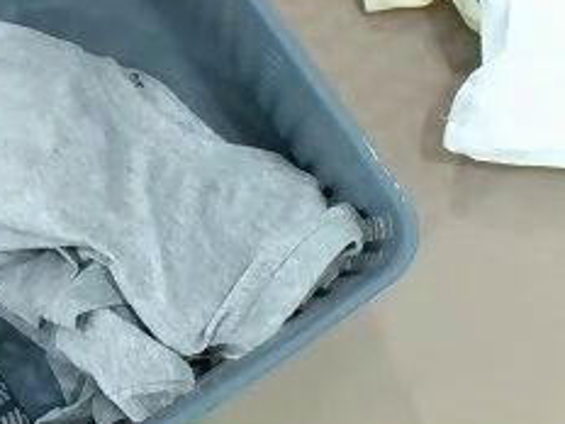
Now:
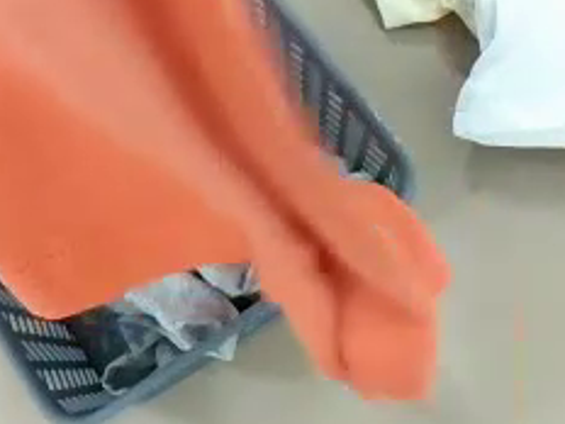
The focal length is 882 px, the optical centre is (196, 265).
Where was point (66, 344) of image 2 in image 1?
out of view
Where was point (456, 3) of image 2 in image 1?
out of view
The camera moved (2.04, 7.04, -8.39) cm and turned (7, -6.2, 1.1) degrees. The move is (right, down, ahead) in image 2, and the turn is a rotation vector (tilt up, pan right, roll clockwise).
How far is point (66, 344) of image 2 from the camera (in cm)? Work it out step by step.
In image 1: out of view, so can't triangulate
Estimated depth ≈ 52.9 cm
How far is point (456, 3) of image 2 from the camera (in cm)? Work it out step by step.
In image 1: out of view, so can't triangulate
Estimated depth ≈ 53.0 cm
